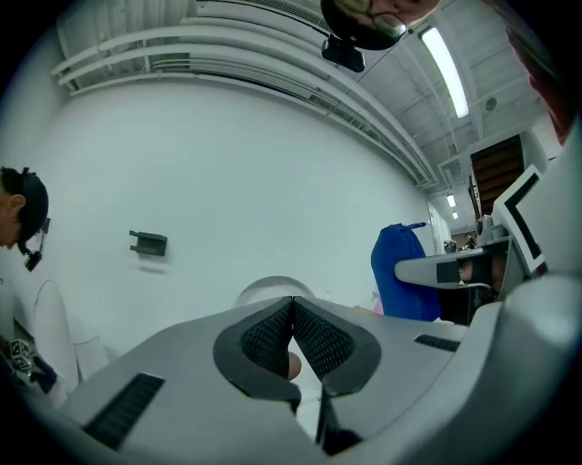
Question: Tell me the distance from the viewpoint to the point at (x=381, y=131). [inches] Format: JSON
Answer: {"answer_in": 55.1}

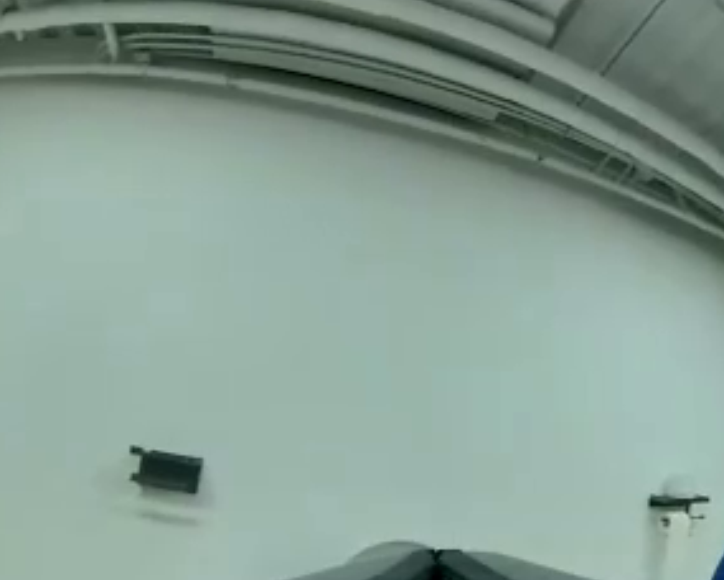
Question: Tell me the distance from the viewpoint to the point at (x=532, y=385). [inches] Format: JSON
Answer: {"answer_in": 49.9}

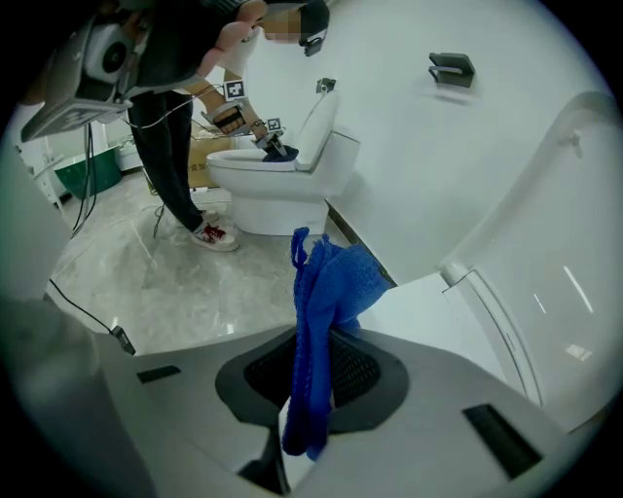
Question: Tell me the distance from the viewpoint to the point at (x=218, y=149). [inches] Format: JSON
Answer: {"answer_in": 42.1}

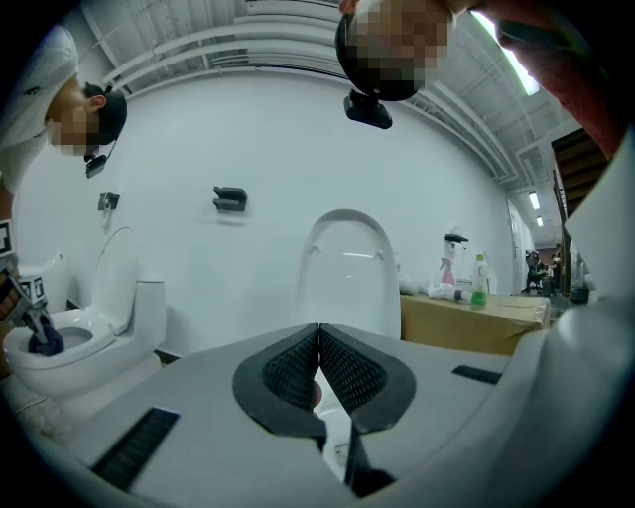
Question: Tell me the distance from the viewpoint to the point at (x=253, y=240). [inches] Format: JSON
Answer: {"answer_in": 31.8}

